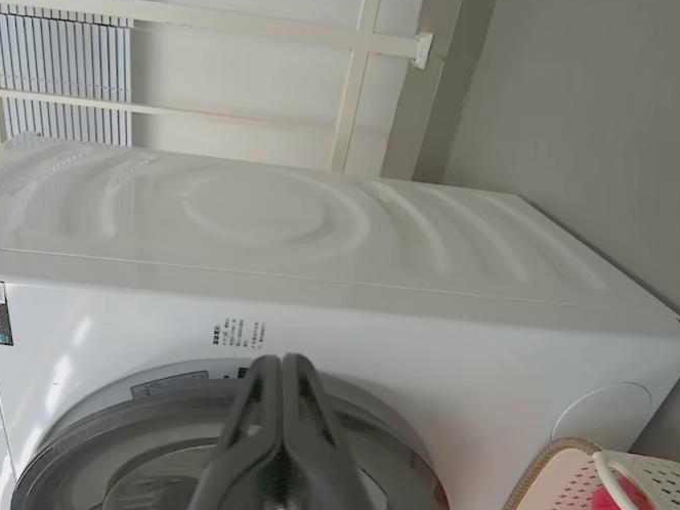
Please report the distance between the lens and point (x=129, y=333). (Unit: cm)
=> 43.7 centimetres
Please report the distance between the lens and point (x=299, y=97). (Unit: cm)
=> 139.1 centimetres
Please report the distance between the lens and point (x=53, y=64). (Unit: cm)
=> 128.2 centimetres
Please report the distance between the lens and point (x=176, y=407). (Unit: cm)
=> 43.2 centimetres
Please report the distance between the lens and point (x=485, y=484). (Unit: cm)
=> 58.2 centimetres
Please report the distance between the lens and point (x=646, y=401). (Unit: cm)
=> 56.4 centimetres
